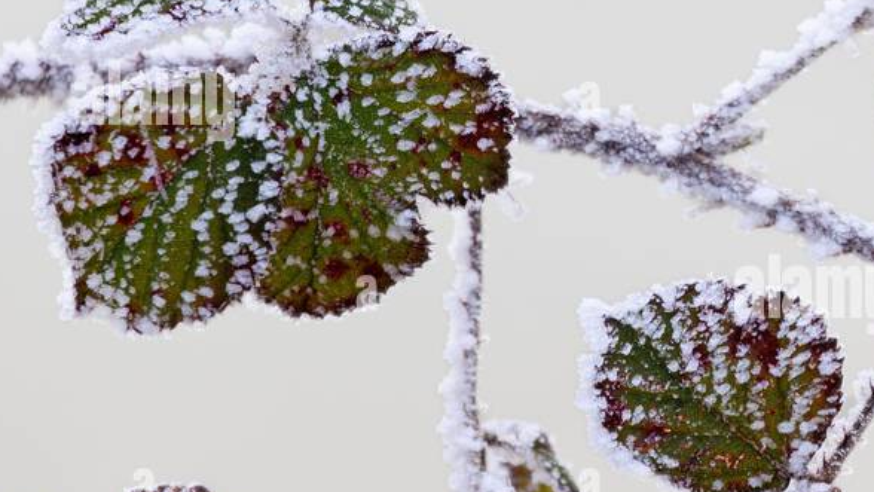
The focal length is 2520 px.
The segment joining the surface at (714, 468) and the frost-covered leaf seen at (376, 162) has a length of 0.060 metres.
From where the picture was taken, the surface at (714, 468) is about 0.338 metres away.
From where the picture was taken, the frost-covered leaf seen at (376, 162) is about 0.331 metres away.
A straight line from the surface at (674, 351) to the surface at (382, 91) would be 0.051 metres long.
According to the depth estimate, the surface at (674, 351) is 0.336 metres from the camera.
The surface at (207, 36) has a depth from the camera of 0.347 metres.
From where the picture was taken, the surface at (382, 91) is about 0.332 metres away.
